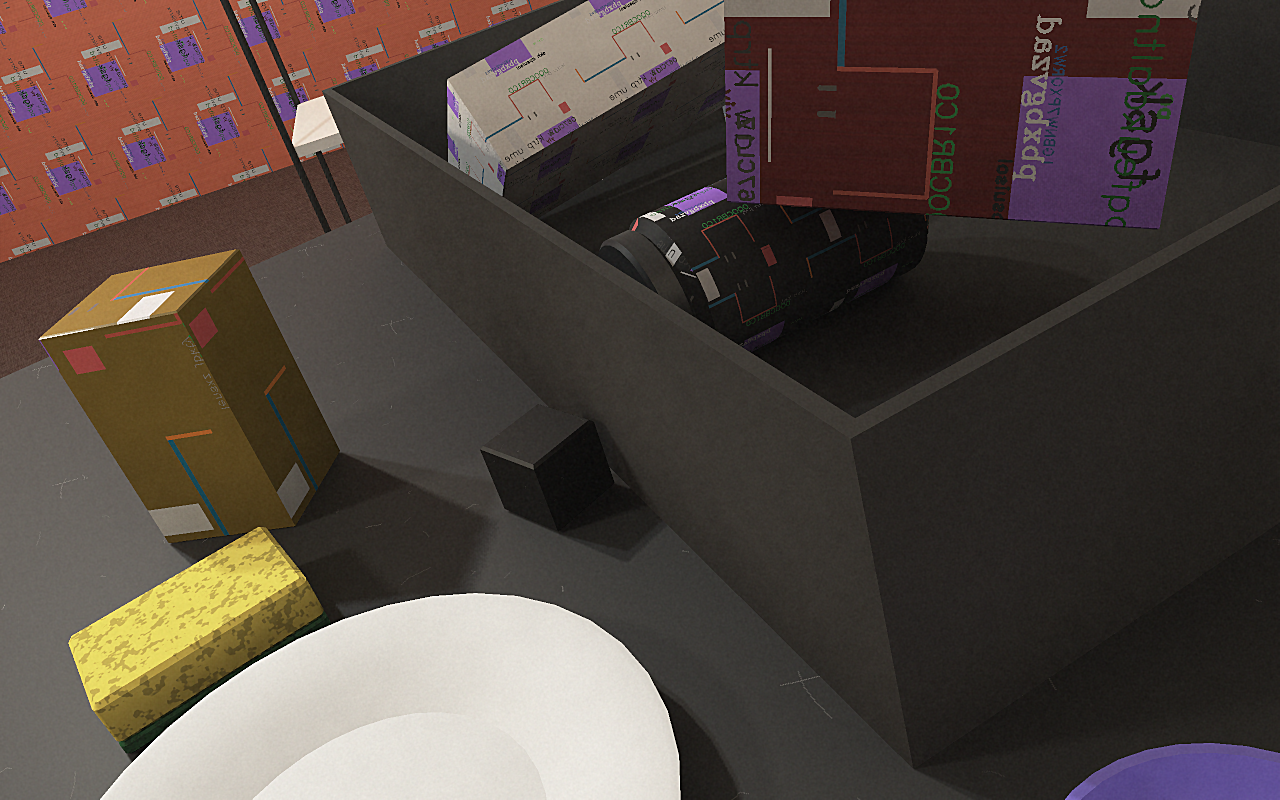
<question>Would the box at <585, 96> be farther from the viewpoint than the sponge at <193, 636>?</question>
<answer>yes</answer>
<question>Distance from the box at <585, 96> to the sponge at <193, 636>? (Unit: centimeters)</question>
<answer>About 36 cm, straight-line.</answer>
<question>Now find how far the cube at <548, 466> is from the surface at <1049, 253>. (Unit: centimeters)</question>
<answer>Around 28 cm, point to point.</answer>
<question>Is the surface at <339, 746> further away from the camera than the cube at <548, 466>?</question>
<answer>no</answer>
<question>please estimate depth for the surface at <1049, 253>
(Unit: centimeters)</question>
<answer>It's 53 cm away.</answer>
